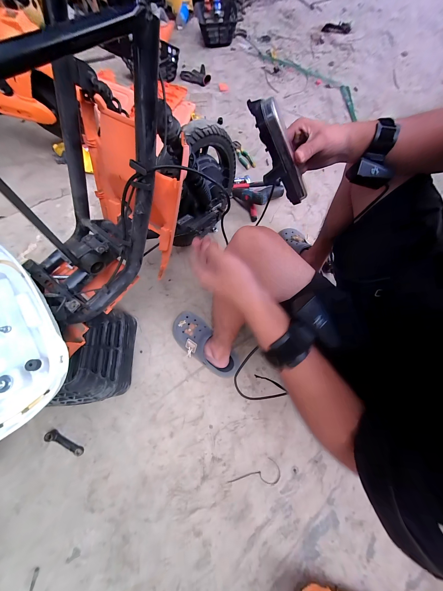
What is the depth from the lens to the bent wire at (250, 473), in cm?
54.9
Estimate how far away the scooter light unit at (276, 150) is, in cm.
28.2
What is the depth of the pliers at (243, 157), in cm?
96.7
